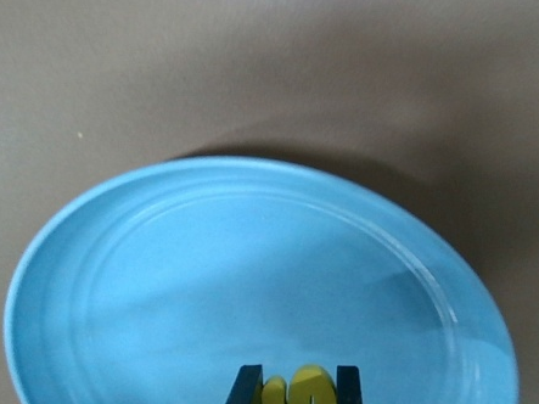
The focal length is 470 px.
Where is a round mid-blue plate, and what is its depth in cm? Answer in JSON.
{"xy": [190, 270], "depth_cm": 18.5}
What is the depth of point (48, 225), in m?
0.159
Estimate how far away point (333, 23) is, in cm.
14.7
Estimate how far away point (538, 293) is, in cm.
17.9
